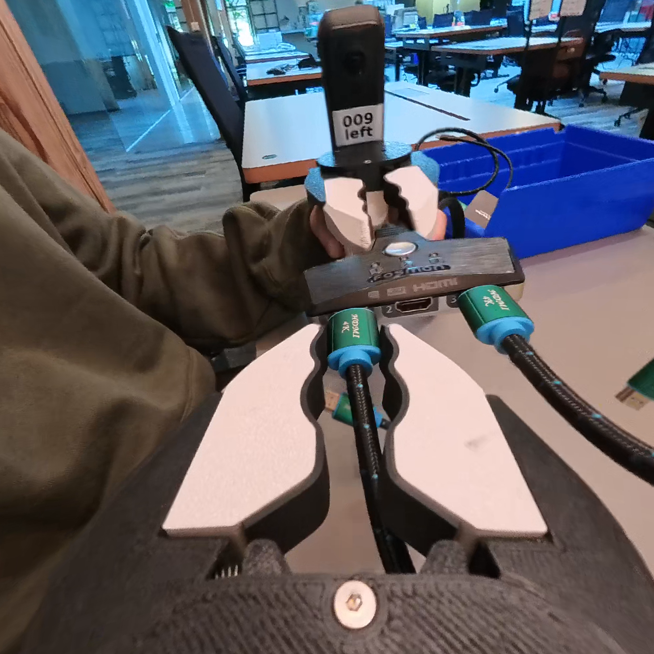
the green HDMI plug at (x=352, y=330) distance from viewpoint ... 0.13 meters.
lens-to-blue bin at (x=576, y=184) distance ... 0.41 meters.
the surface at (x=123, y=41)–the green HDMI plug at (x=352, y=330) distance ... 6.46 meters.
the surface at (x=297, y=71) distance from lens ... 2.80 meters.
